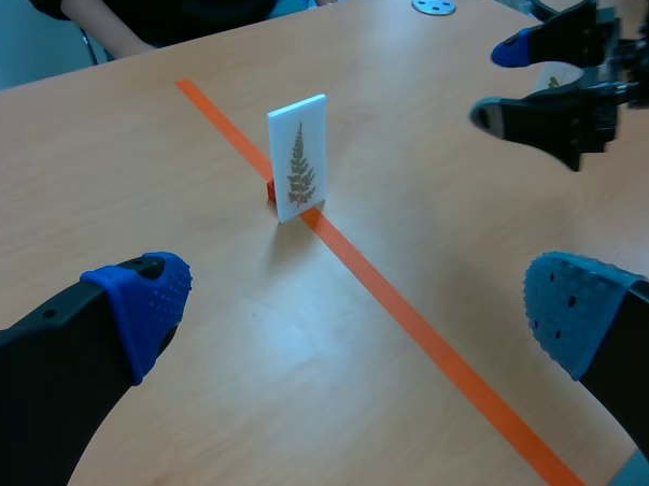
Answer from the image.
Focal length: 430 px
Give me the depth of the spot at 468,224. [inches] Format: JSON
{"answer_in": 15.7}
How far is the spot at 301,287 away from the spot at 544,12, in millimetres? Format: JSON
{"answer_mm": 767}
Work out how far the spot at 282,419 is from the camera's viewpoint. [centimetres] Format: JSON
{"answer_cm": 28.4}
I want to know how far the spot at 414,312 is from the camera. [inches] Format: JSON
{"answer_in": 13.4}
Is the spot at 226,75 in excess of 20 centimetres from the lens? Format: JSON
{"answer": true}
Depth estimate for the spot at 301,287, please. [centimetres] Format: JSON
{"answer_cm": 34.8}
